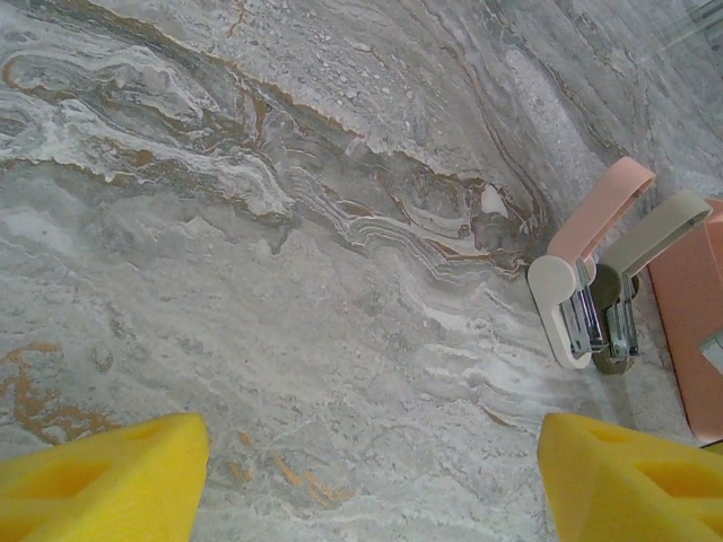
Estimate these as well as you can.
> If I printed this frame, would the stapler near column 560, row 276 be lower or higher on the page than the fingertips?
higher
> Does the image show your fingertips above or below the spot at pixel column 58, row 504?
above
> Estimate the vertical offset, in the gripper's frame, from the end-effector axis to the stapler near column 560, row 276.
down by 1.1 in
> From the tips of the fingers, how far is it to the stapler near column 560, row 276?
around 6.7 in
